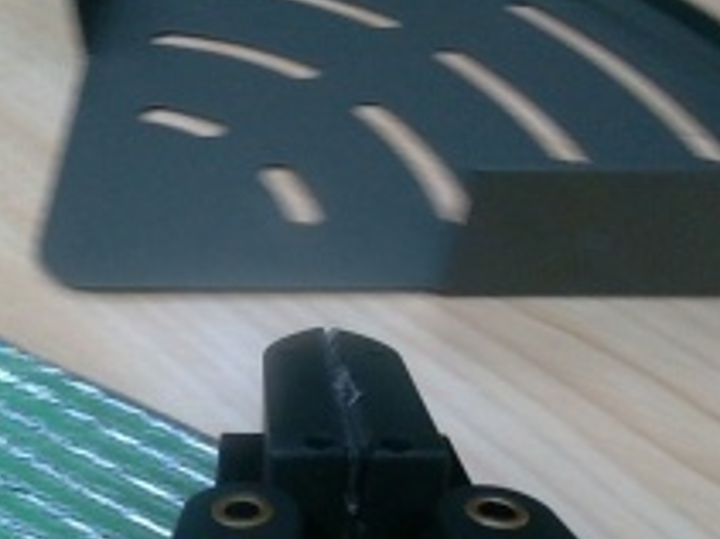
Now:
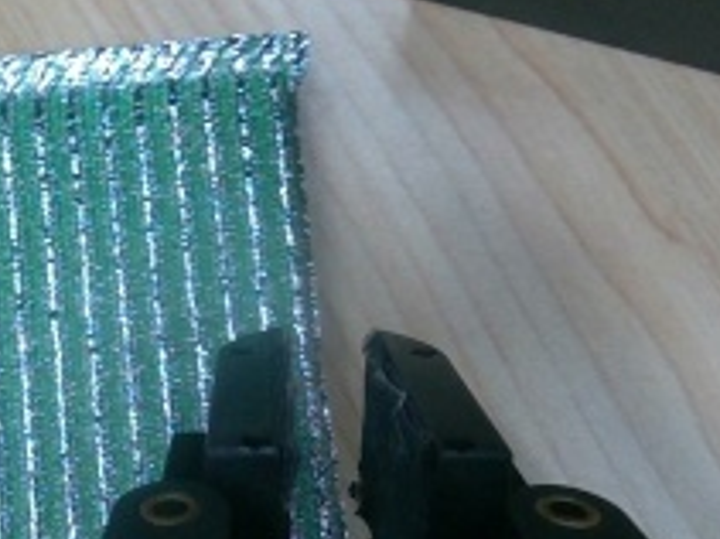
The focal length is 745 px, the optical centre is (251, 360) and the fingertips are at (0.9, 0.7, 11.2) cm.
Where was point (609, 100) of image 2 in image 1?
[629, 336]
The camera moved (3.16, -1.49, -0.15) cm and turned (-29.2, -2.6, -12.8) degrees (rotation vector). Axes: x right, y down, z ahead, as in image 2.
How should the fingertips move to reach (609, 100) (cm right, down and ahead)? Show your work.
Match in image 1: (629, 336)
Lens distortion: small
Without the rotation = (629, 336) rotated by (29.2, 2.6, 12.8) degrees = (769, 21)
Shift in x = 769 − 609 = 160 px
Pixels from centre = 769 − 251 = 518 px
Depth = (focal length × move right − pixels from centre × move ahead) ÷ shift = (745 × 3.16 − 518 × (-0.15)) ÷ 160 = (2354.2 − (-77.7)) ÷ 160 = 2431.9 ÷ 160 = 15.2 cm
Right of the camera = (x − centre x) × depth ÷ focal length = (609 − 251) × 15.2 ÷ 745 = 7.3 cm
Down from the camera = (y − centre y) × depth ÷ focal length = (100 − 360) × 15.2 ÷ 745 = -5.3 cm
From the fingertips = (right, down, depth) − fingertips = (7.3, -5.3, 15.2) − (0.9, 0.7, 11.2) = (6.4, -6.0, 4.0) cm
Between the fingers? no
